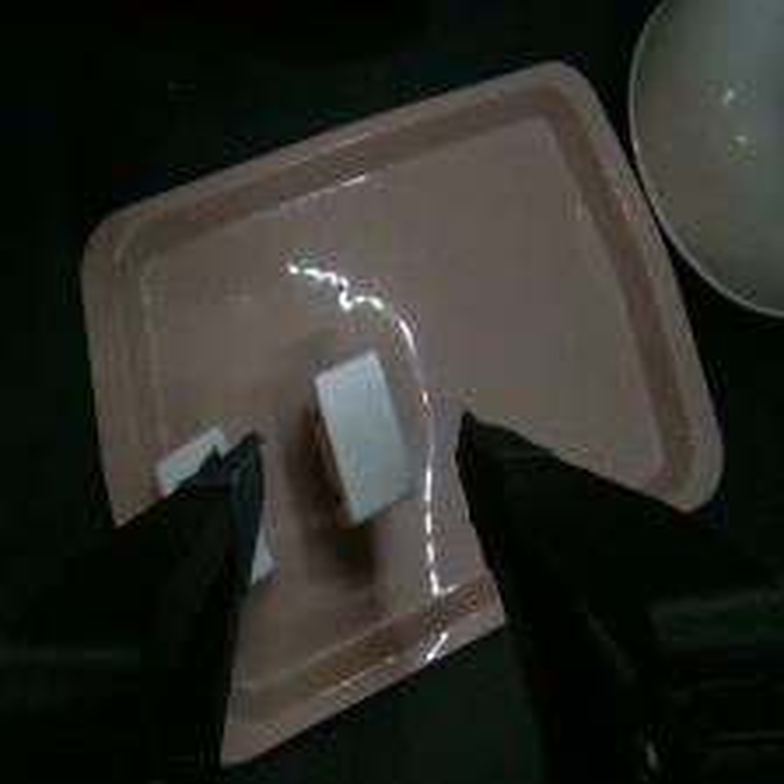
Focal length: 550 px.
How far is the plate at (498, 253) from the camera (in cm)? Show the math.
Real size ~ 23.1 cm
Edge pixels: (115, 516), (671, 266)
Size in the image = sqrt((671 - 115)**2 + (516 - 266)**2) = 610 px
Depth = focal length * real size / size in the image = 550 * 23.1 / 610 = 20.8 cm
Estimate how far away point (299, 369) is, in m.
0.210
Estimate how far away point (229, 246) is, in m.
0.214
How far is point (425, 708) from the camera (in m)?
0.198
